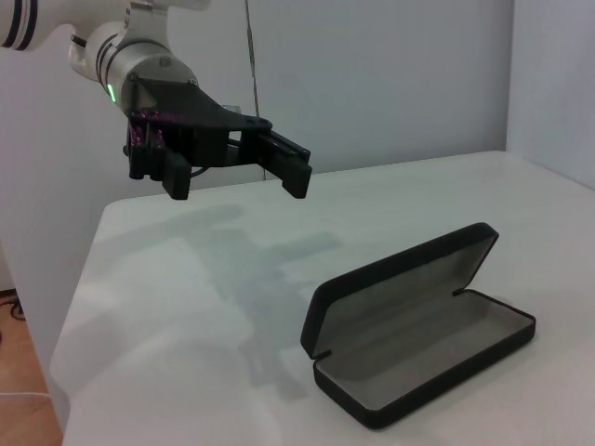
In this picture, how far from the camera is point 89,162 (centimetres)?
75.3 cm

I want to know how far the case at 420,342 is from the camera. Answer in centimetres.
43.3 cm

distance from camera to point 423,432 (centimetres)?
35.4 cm

